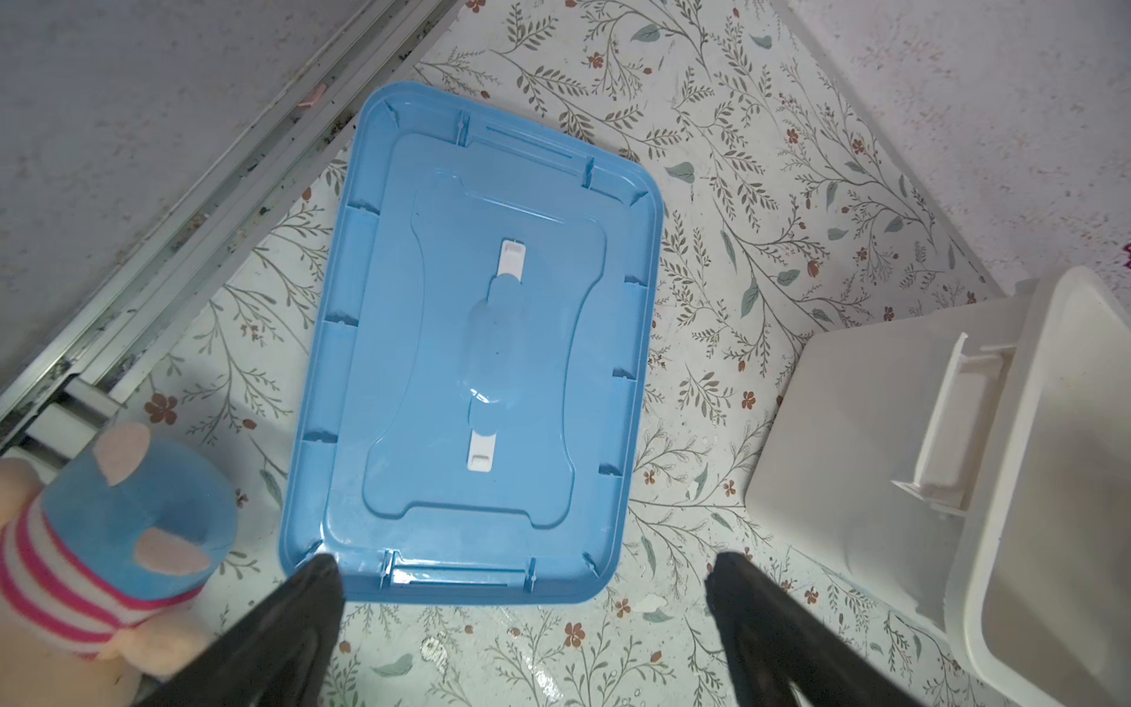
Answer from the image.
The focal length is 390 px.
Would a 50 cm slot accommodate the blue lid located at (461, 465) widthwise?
yes

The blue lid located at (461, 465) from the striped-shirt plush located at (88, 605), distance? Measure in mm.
188 mm

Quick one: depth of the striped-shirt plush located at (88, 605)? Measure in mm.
175 mm

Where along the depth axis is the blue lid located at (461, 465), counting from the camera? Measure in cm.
29.2 cm

